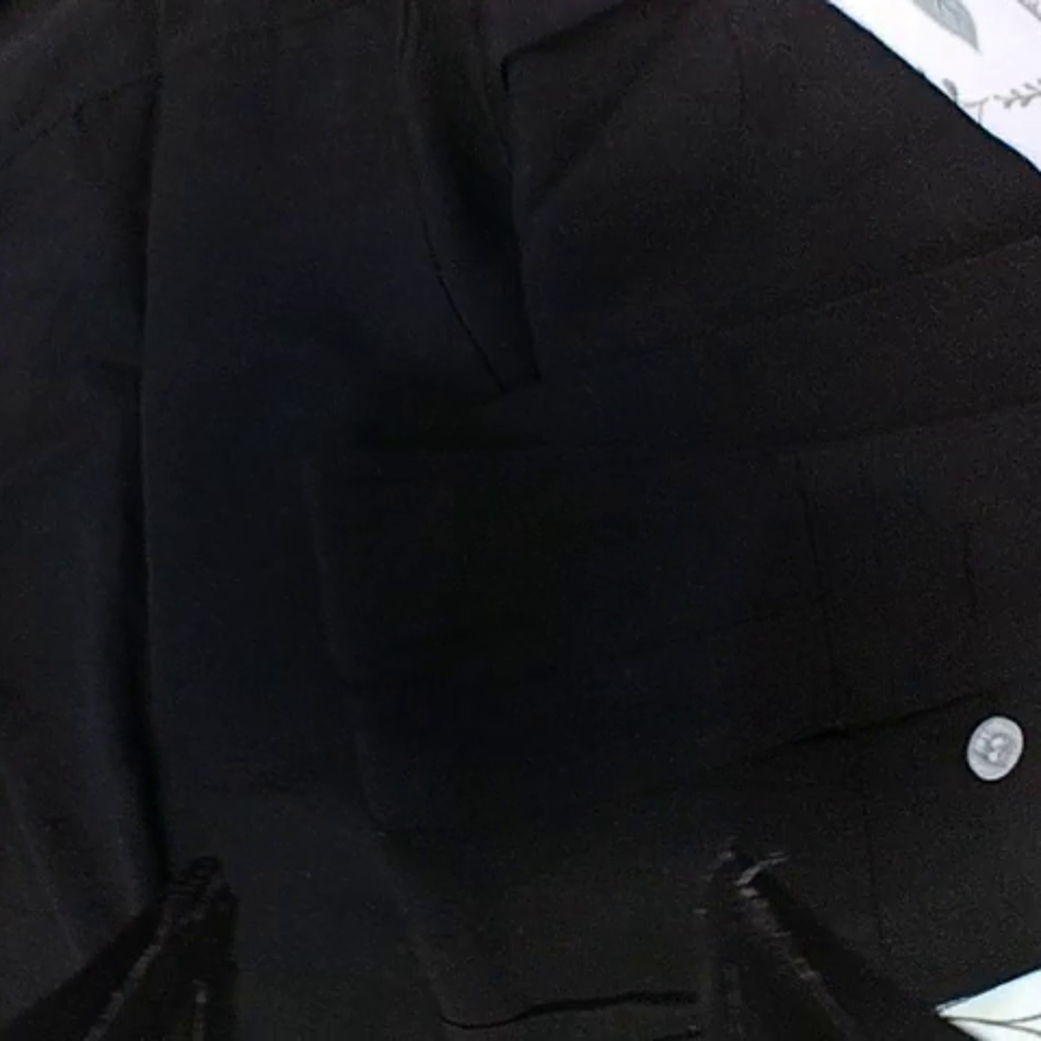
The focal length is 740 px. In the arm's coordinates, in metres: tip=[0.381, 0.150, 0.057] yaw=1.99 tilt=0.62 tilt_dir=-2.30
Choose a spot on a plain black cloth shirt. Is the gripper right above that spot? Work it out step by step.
Plain black cloth shirt: pixel (445, 471)
Going straight down, the gripper lands at: (514, 832)
Offset right in the image: about -0.010 m
Offset up in the image: about 0.064 m
Image right, in the arm's axes = (cos(yaw), sin(yaw)) = (cos(1.99), sin(1.99)) = (-0.407, 0.913)
Image up, in the arm's axes = (-sin(yaw), cos(yaw)) = (-0.913, -0.407)
Move = offset right * image right + offset up * image up = -0.010 * (-0.407, 0.913) + 0.064 * (-0.913, -0.407) = (-0.054, -0.035) m
Target = tip + move = (0.381, 0.150) + (-0.054, -0.035) = (0.327, 0.115) m
Distance to move = sqrt((-0.054)^2 + (-0.035)^2) = 0.064 m
Lined up (within 0.02 m)? 0.064 >= 0.02, so no
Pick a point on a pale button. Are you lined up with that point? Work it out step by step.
Pale button: pixel (996, 742)
Going straight down, the gripper lands at: (514, 832)
Offset right in the image: about 0.087 m
Offset up in the image: about 0.011 m
Image right, in the arm's axes = (cos(yaw), sin(yaw)) = (cos(1.99), sin(1.99)) = (-0.407, 0.913)
Image up, in the arm's axes = (-sin(yaw), cos(yaw)) = (-0.913, -0.407)
Move = offset right * image right + offset up * image up = 0.087 * (-0.407, 0.913) + 0.011 * (-0.913, -0.407) = (-0.045, 0.075) m
Target = tip + move = (0.381, 0.150) + (-0.045, 0.075) = (0.336, 0.225) m
Distance to move = sqrt((-0.045)^2 + 0.075^2) = 0.087 m
Lined up (within 0.02 m)? 0.087 >= 0.02, so no
